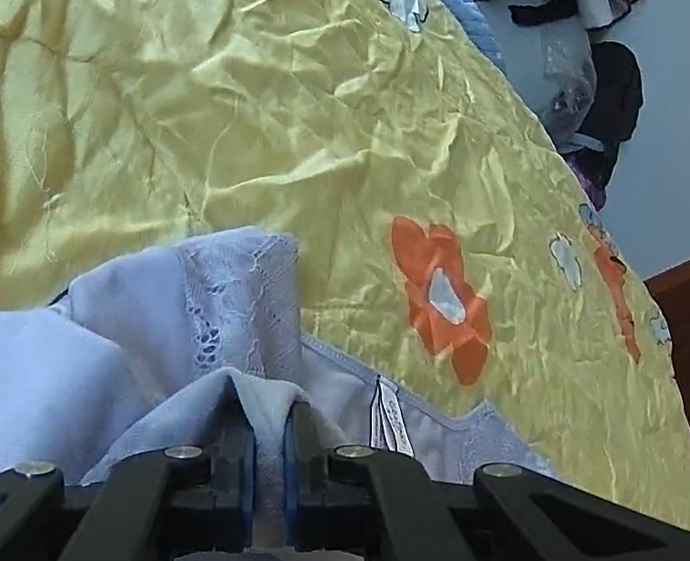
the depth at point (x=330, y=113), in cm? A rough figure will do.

36 cm, roughly.

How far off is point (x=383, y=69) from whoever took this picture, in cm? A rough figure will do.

Point (x=383, y=69) sits about 44 cm away.

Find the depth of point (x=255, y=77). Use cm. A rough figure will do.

Around 31 cm.

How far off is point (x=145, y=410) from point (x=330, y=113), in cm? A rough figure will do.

They're about 24 cm apart.

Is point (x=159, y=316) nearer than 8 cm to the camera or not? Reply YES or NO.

NO

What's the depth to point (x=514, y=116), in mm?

Roughly 657 mm from the viewpoint.

